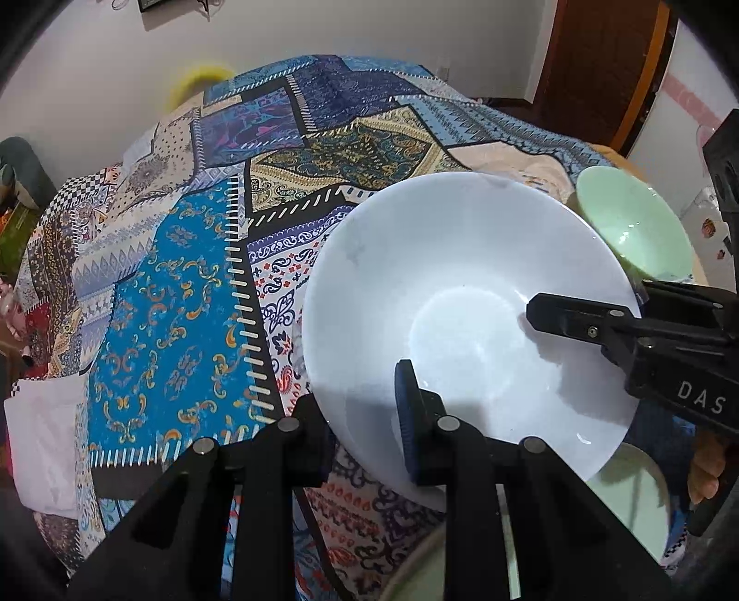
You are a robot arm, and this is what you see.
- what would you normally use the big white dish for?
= it's normally used for holding or serving food.
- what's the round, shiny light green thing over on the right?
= a light green bowl
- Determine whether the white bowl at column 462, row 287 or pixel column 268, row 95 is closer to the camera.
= white bowl at column 462, row 287
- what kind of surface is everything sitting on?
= it's a surface covered with a colorful patchwork cloth in lots of different patterns.
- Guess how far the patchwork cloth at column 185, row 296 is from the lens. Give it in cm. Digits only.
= 18.9
